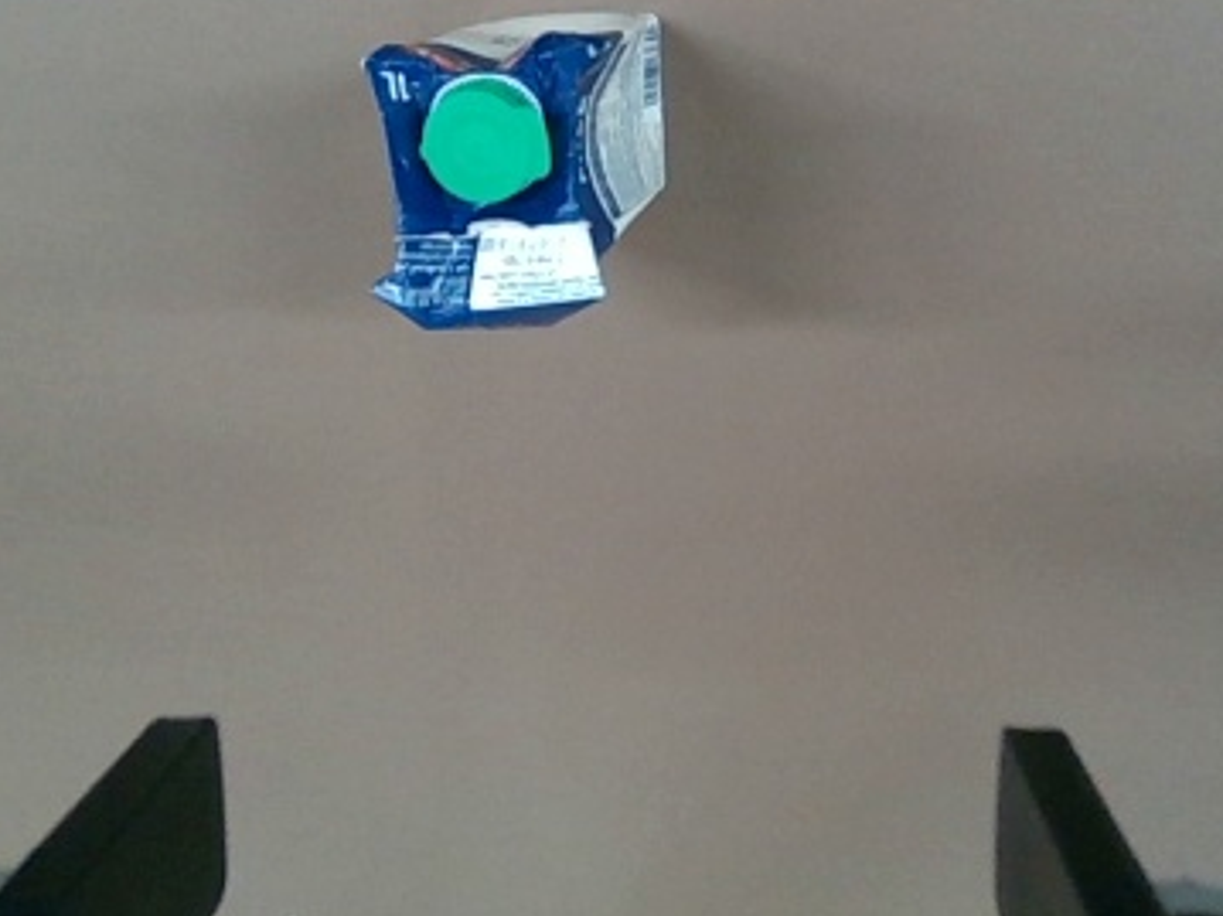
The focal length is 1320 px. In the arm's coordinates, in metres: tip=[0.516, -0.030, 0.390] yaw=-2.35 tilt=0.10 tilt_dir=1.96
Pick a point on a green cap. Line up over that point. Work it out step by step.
Green cap: at (485, 137)
Where the gripper would land: (710, 231)
Offset right in the picture ≈ -0.052 m
Offset up in the picture ≈ 0.060 m
Picture right, in the arm's axes = (cos(yaw), sin(yaw)) = (cos(-2.35), sin(-2.35)) = (-0.703, -0.711)
Picture up, in the arm's axes = (-sin(yaw), cos(yaw)) = (0.711, -0.703)
Move = offset right · picture right + offset up · picture up = -0.052 · (-0.703, -0.711) + 0.060 · (0.711, -0.703) = (0.079, -0.005) m
Goal = tip + move = (0.516, -0.030) + (0.079, -0.005) = (0.595, -0.035) m
Distance to move = √(0.079² + (-0.005)²) = 0.079 m
Lined up before moving (within 0.02 m)? 0.079 ≥ 0.02, so no
